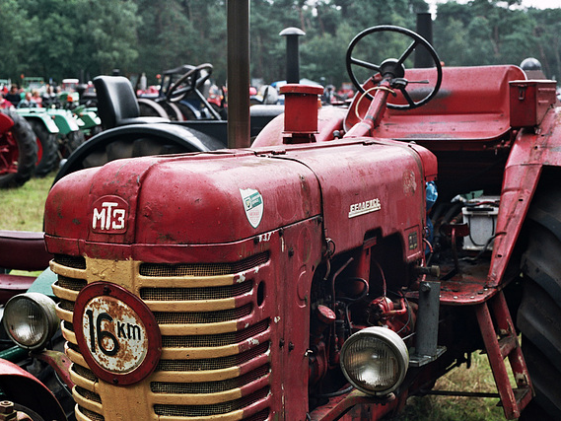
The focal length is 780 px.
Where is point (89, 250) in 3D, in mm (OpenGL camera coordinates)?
(-523, -111, -2146)

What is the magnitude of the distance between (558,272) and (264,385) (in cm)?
159

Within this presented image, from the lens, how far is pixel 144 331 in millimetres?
2068

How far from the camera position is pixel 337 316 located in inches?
107

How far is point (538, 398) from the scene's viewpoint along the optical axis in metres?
3.25

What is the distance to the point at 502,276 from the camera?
10.9ft

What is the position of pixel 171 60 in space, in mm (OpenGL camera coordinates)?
(-6957, 9527, -49853)

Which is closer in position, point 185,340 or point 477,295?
point 185,340

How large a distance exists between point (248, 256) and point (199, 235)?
165mm

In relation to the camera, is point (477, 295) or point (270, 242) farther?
point (477, 295)

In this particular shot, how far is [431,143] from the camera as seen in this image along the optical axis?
396 cm

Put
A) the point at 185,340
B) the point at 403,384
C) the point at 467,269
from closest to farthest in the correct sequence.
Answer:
the point at 185,340 → the point at 403,384 → the point at 467,269

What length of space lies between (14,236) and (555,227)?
8.81 ft

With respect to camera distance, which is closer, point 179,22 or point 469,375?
point 469,375

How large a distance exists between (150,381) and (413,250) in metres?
1.40

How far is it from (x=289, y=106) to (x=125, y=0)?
1936 inches

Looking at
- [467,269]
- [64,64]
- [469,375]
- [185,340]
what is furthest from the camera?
[64,64]

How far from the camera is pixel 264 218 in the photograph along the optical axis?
2198mm

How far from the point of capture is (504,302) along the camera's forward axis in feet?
11.2

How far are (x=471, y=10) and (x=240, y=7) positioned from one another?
52.9m

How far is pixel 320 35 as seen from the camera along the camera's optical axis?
5155 cm

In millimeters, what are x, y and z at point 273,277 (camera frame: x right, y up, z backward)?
(-20, -191, -2235)

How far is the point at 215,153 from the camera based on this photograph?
2574mm
